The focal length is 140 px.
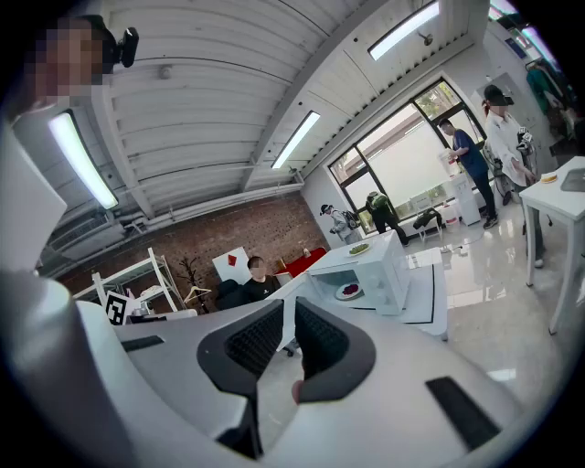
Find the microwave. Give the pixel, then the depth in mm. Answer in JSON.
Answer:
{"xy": [369, 270], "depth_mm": 448}

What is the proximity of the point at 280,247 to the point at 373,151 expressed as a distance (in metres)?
3.260

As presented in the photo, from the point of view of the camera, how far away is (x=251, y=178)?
8.836ft

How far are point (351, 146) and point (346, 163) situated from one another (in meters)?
0.446

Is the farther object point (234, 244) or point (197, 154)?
point (234, 244)

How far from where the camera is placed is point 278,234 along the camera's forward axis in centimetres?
343.2

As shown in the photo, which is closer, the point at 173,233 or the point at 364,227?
the point at 173,233

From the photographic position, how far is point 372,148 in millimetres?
2743

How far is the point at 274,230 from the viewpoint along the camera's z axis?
3.416 metres

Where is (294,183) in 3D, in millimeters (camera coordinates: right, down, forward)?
(53, -1564, 4161)

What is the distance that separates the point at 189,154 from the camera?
1.551 m

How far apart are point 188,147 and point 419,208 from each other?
13.148 feet

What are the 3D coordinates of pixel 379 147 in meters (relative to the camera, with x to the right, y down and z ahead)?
(2.021, -2.006, 2.618)

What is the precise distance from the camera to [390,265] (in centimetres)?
43.9

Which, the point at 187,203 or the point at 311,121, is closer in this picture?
the point at 311,121

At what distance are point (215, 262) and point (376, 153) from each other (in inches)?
158.29

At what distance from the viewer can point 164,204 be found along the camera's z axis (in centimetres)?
207.9

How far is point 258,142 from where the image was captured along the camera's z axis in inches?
81.54
